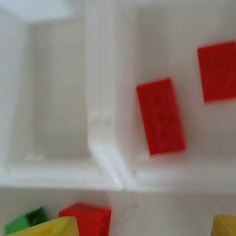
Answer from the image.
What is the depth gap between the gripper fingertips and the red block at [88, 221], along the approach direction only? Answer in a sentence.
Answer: The red block at [88, 221] is 113 millimeters ahead.
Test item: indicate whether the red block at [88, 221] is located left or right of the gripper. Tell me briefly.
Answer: Hmm, left.
